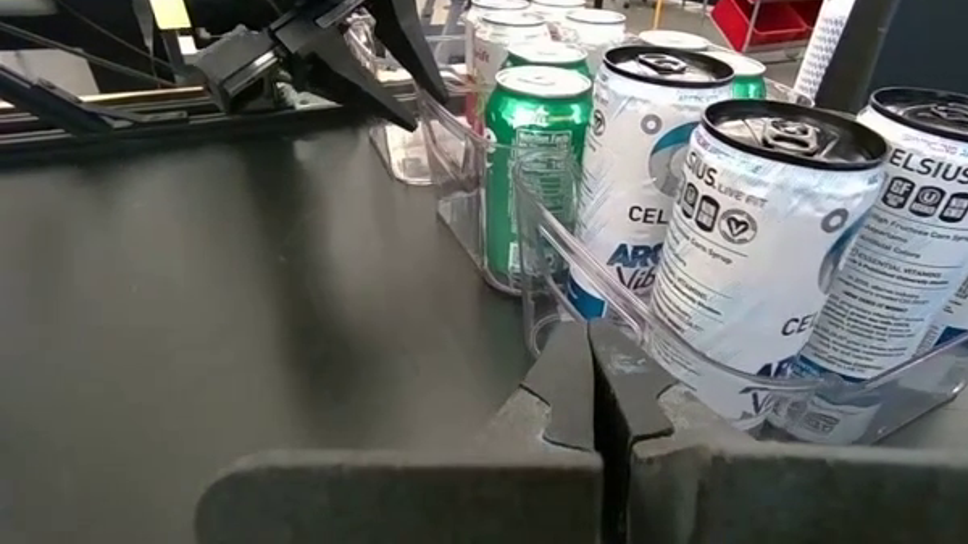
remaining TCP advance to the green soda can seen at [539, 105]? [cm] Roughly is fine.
About 18 cm.
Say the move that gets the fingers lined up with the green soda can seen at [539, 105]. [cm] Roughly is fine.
Move 0 cm to the left and 3 cm up to align with the green soda can seen at [539, 105].
